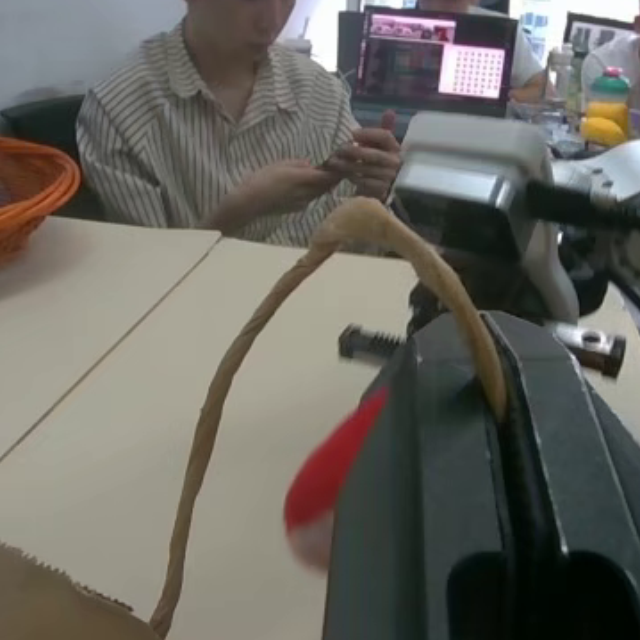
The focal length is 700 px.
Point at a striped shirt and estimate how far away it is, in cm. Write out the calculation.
Position in the image: (164, 150)
Edges: (88, 181), (308, 60)
Size in pixels = √((308 - 88)² + (181 - 60)²) = 251 px
True size ≈ 35.8 cm
Distance from the camera = focal length × true size / size in pixels = 700 × 35.8 / 251 = 99.8 cm
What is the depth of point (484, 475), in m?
0.062
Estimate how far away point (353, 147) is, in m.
0.894
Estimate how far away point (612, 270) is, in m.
0.341
